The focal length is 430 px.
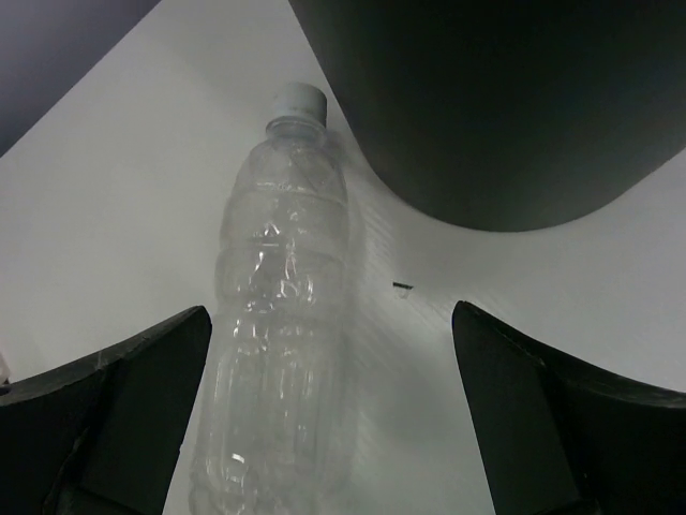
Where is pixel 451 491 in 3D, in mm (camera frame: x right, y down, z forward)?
(52, 112, 204)

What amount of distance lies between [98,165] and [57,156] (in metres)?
0.039

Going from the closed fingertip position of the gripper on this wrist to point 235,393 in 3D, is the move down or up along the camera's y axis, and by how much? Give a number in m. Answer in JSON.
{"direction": "down", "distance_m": 0.040}

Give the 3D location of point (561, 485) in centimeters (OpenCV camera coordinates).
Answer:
(3.9, 4.0, 7.5)

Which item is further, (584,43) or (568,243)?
(568,243)

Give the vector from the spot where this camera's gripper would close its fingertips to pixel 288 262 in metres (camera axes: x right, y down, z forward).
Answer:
(-0.021, -0.018, 0.053)

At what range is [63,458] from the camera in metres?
0.074

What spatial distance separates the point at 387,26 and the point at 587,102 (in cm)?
5.5

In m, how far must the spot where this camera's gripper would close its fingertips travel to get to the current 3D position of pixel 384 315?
0.085

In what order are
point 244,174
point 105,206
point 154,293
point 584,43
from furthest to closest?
point 105,206, point 154,293, point 244,174, point 584,43

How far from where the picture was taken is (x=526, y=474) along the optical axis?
0.090m

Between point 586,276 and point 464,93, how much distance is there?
14.6cm

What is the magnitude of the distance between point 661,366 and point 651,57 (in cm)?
16.2

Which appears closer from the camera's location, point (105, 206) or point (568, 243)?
point (568, 243)

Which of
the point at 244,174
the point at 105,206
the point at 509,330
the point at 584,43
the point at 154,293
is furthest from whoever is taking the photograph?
the point at 105,206

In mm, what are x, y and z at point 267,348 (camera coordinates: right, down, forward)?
(-36, 40, 196)

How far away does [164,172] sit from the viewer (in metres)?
0.281

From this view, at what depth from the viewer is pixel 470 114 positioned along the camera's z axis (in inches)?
4.60

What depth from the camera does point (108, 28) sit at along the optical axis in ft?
1.110

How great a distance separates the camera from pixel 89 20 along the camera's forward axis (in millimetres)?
327

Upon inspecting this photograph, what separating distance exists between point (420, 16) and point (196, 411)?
0.739ft

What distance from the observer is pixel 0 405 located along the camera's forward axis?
0.066 metres

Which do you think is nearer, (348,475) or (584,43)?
(584,43)

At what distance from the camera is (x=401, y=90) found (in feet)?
0.389

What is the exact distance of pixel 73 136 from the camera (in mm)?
306

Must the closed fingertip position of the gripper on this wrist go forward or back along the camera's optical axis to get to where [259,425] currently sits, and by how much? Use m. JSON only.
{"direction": "forward", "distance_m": 0.042}

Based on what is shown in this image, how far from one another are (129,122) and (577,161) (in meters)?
0.286
